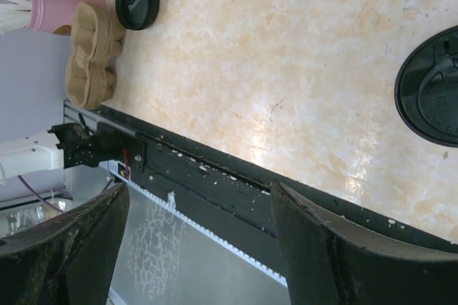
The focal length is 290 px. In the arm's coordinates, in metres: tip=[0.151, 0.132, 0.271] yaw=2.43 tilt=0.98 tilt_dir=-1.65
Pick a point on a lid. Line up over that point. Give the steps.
Lid: pixel (442, 77)
Going straight down, the gripper lands at: (346, 142)
Gap right in the picture: about 0.088 m
Gap up in the picture: about 0.064 m
Picture right, in the arm's axes = (cos(yaw), sin(yaw)) = (cos(2.43), sin(2.43)) = (-0.757, 0.653)
Picture up, in the arm's axes = (-sin(yaw), cos(yaw)) = (-0.653, -0.757)
Move = gap right * picture right + gap up * picture up = 0.088 * (-0.757, 0.653) + 0.064 * (-0.653, -0.757) = (-0.108, 0.009) m
Target = tip + move = (0.151, 0.132) + (-0.108, 0.009) = (0.043, 0.141) m
Distance to move = sqrt((-0.108)^2 + 0.009^2) = 0.108 m
Lined up before moving (within 0.02 m)? 0.108 >= 0.02, so no
